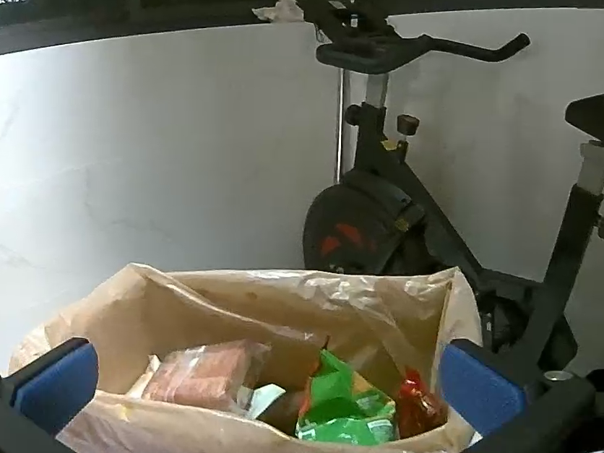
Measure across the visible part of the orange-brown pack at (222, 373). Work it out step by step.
Actual size ~ 8.8 cm
Edges: (160, 364), (256, 379)
Size in the image = sqrt((256 - 160)**2 + (379 - 364)**2) = 97 px
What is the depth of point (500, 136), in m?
1.429
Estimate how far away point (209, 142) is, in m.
1.653
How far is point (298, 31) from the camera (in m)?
1.798
